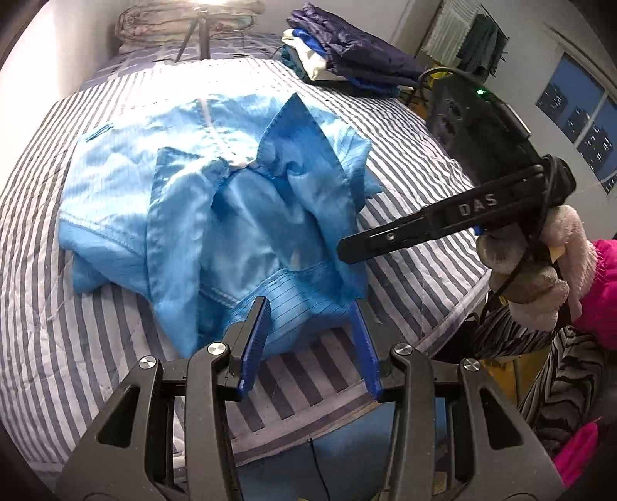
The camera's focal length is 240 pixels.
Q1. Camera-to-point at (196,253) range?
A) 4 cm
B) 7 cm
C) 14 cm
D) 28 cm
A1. C

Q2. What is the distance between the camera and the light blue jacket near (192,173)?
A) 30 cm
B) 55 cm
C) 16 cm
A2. C

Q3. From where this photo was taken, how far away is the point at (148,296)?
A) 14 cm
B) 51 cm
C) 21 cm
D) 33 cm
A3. A

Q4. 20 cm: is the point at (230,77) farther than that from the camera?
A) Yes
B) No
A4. A

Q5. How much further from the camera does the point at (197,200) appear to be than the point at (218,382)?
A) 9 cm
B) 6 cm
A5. A

